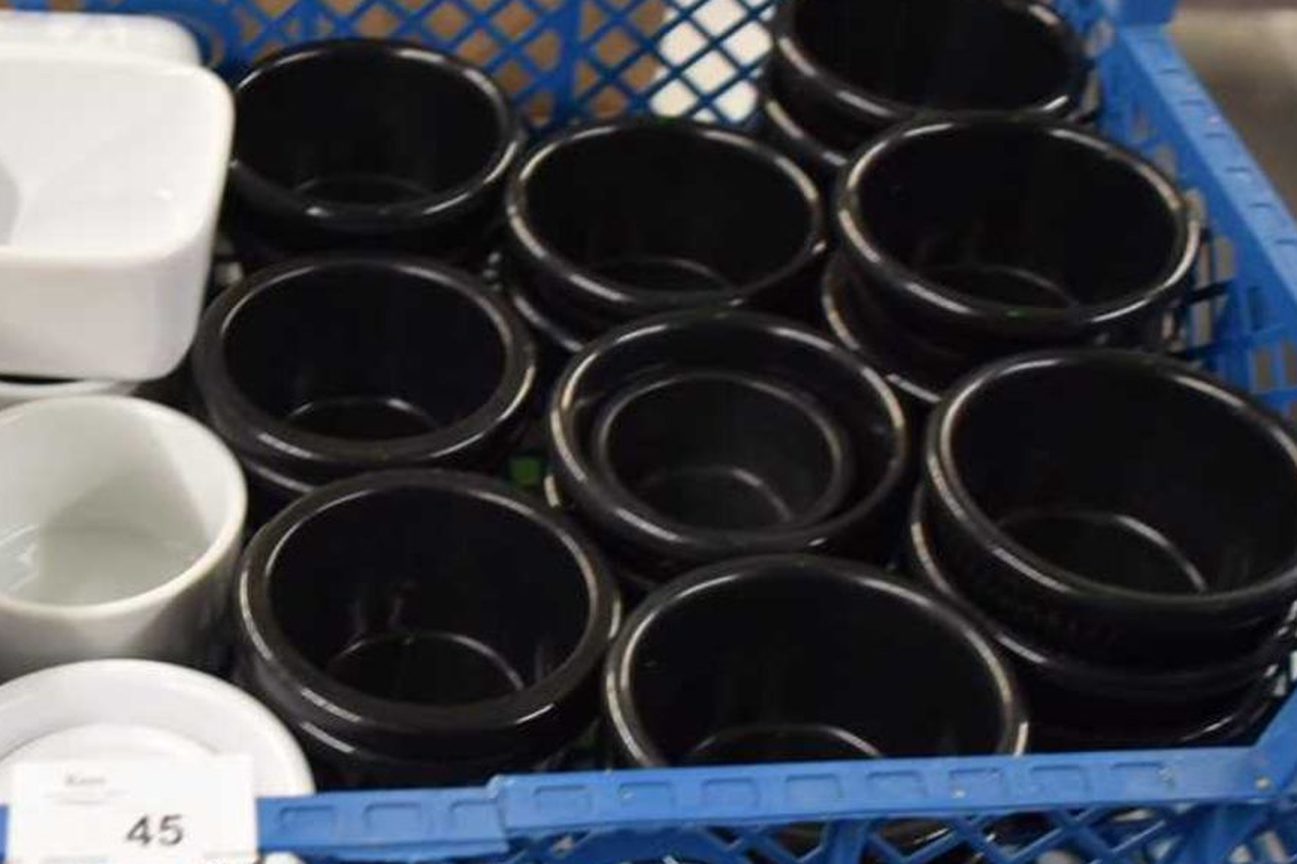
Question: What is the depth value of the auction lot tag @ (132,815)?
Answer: 505 millimetres.

